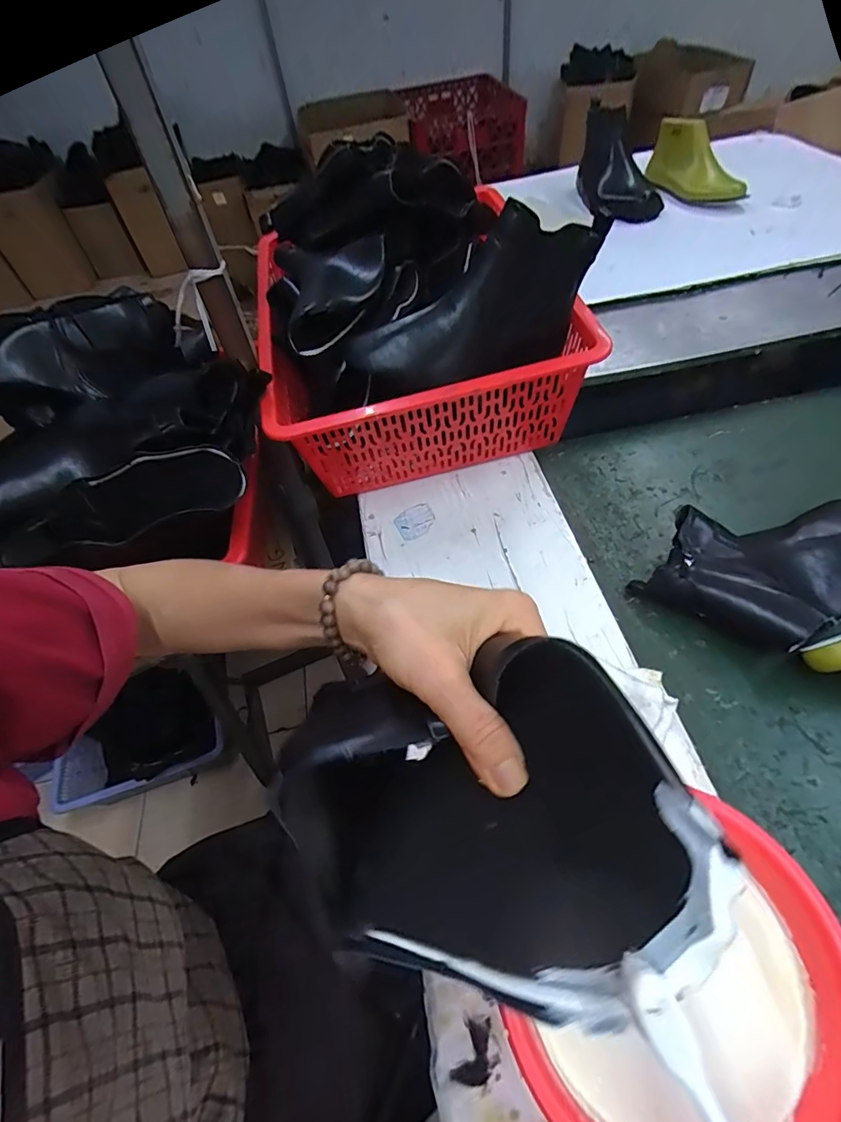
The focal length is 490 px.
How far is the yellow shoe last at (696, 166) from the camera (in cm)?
97.9
